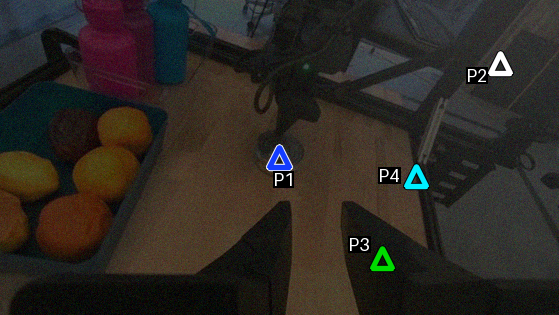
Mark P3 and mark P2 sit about 166.4 inches from each other.
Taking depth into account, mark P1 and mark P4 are 13.2 inches apart.
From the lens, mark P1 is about 20.6 inches away.
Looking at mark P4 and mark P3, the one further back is mark P4.
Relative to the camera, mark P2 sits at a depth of 131.0 inches.
